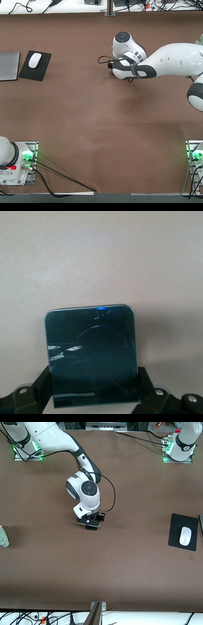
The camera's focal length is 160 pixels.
farther object (the spot at 117,273 | the spot at 168,404)	the spot at 117,273
the spot at 97,394 depth estimate	13.6 cm
the phone @ 91,355 range from camera	13.6 cm
farther of the spot at 125,377 and the spot at 99,299	the spot at 99,299
distance between the phone @ 91,355 and the spot at 125,377	3.4 cm
